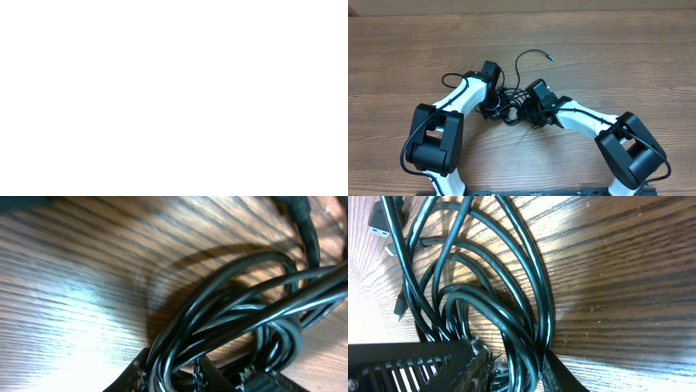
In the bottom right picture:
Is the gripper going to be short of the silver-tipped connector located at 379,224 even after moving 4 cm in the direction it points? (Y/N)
Y
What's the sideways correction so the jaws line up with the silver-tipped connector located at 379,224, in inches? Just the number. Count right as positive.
-4.3
